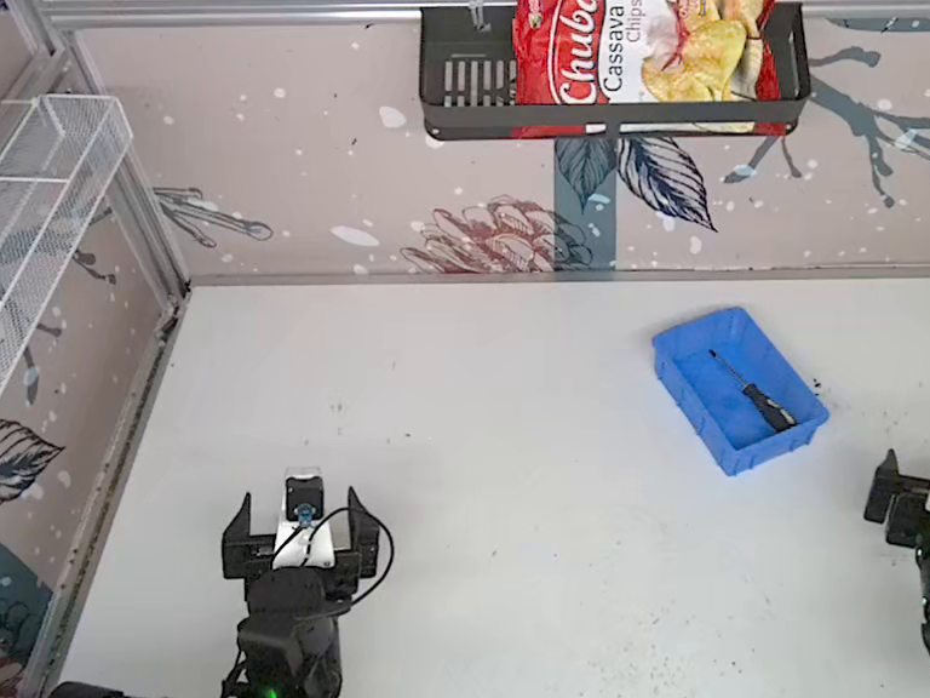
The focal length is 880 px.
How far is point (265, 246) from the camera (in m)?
1.234
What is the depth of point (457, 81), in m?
0.955
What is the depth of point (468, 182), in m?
1.167
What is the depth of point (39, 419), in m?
0.979
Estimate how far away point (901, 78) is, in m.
1.047
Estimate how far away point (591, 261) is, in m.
1.262
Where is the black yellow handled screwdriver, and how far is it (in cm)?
(778, 418), 105.3 cm
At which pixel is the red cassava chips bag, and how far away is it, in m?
(586, 29), 0.891 m
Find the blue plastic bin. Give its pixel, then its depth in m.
(706, 364), 1.126 m
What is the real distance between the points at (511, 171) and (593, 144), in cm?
11.3
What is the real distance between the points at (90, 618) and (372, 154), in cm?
62.6
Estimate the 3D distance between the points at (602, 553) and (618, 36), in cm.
54.4
